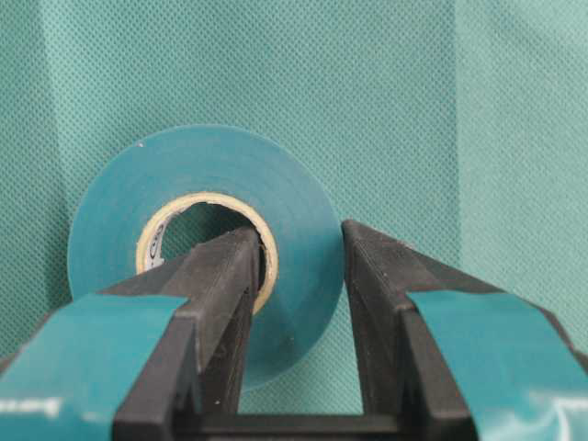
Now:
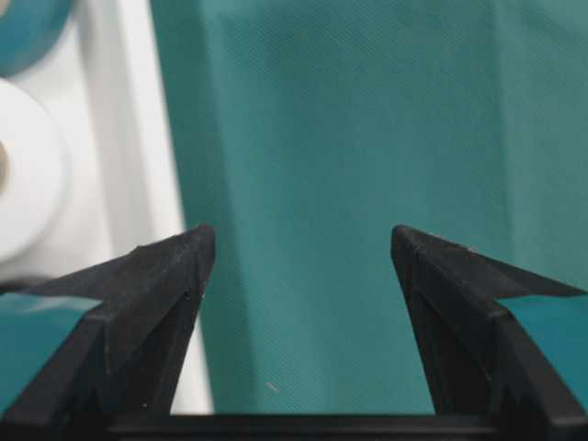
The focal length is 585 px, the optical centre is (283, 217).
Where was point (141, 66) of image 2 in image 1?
out of view
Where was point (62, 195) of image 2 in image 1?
out of view
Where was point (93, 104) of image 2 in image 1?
out of view
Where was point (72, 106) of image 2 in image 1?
out of view
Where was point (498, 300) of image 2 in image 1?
on the gripper
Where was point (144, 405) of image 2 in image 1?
on the gripper
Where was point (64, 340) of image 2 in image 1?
on the gripper
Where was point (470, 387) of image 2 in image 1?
on the gripper
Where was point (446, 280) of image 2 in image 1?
on the gripper
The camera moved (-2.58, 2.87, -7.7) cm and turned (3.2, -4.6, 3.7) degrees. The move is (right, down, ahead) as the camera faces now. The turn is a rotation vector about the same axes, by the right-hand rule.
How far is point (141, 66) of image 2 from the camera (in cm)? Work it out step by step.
In image 1: out of view, so can't triangulate
Depth by eye: about 19.9 cm
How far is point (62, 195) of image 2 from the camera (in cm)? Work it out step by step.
In image 1: out of view, so can't triangulate
Depth by eye: about 22.8 cm
